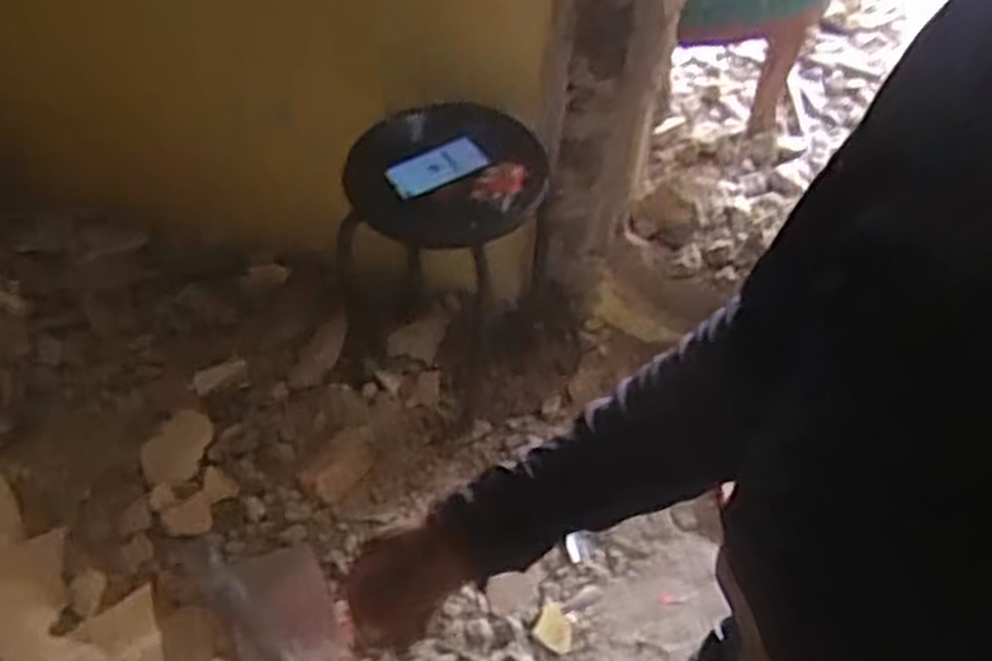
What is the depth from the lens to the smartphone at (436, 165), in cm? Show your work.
Opposite edges: (391, 187), (482, 150)
Real size across the line of sight ≈ 14.7 cm
Size in pixels = √((482 − 391)² + (187 − 150)²) = 98 px
Focal length ≈ 890 px
Distance from the camera = focal length × real size / size in pixels = 890 × 14.7 / 98 = 133.5 cm
